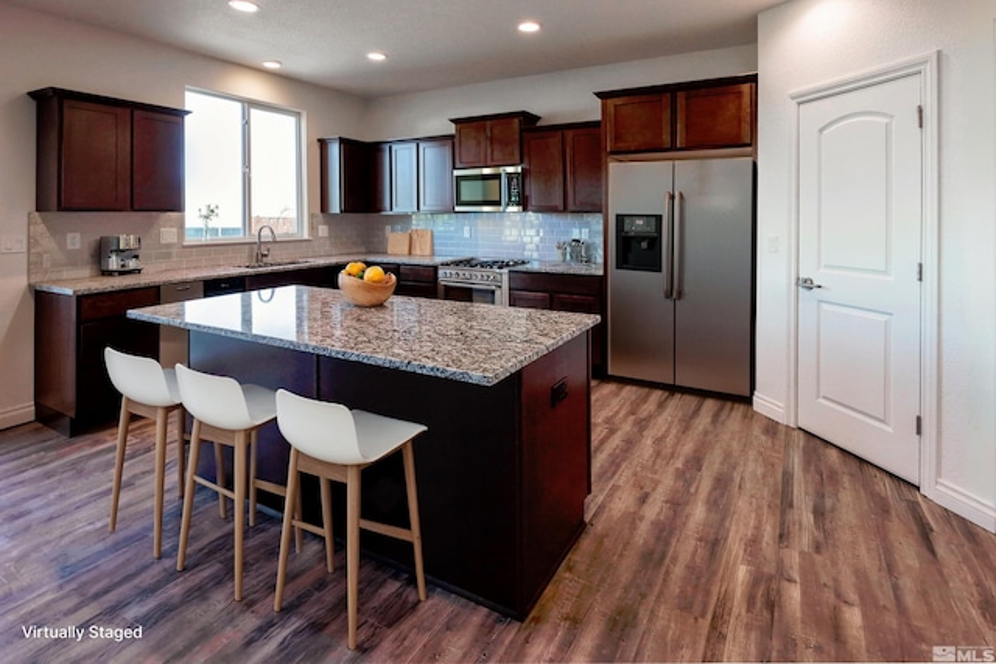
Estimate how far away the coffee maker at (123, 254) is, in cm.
427.3
